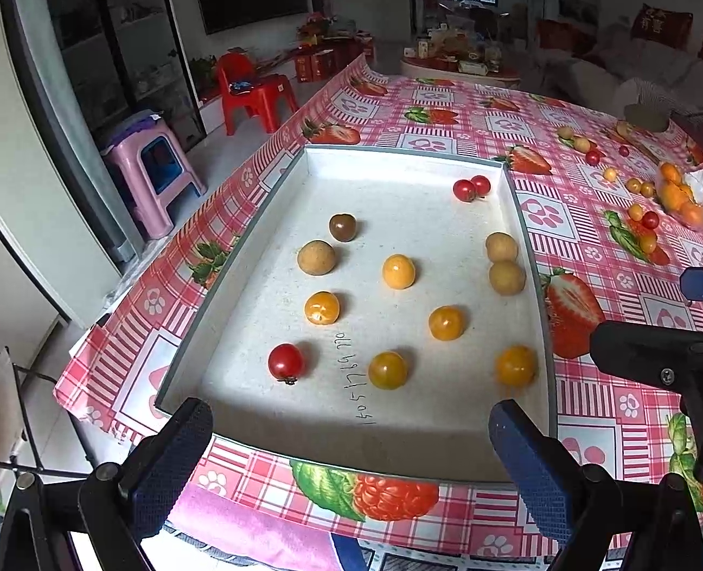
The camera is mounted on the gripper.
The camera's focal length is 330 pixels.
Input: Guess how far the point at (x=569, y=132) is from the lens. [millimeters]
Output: It's roughly 410 millimeters from the lens.
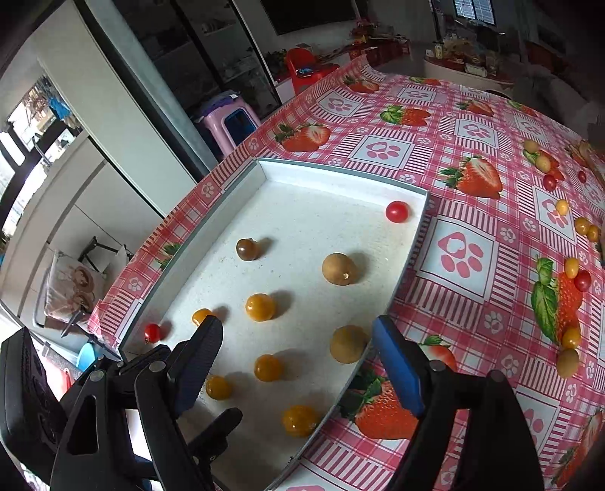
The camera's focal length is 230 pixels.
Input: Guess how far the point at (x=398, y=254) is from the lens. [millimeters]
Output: It's roughly 187 millimeters from the lens.
